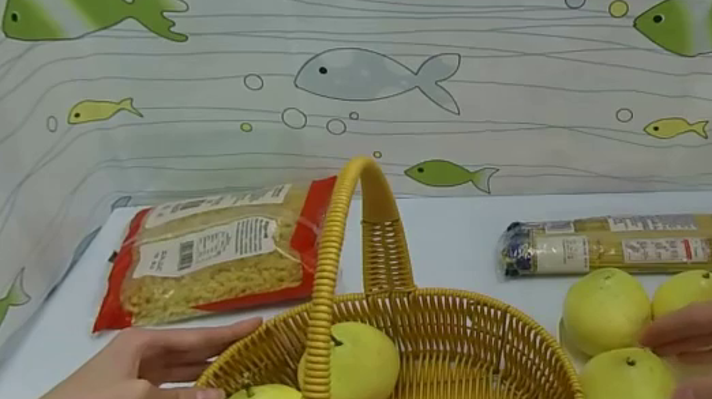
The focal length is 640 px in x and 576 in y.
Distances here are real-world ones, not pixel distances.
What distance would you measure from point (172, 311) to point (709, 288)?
18.43 inches

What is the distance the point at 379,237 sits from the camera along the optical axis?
1.577 ft

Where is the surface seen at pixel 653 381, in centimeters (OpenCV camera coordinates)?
(19.8, 13.9, 41.0)

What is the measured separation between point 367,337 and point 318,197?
0.240 metres

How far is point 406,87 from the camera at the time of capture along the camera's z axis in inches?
25.49

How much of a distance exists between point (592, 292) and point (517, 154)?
0.768 ft

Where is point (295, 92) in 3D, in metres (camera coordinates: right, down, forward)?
(-0.060, -0.122, 0.671)

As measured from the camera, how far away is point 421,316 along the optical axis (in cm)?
52.6

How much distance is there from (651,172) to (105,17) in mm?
567

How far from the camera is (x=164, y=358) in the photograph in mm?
485

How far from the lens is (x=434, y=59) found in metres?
0.628

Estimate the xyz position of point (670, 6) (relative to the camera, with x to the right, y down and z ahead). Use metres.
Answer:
(0.289, -0.200, 0.542)

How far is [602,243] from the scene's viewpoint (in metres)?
0.589

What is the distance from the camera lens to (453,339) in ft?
1.756

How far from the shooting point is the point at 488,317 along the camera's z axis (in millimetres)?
501

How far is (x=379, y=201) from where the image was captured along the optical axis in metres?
0.449
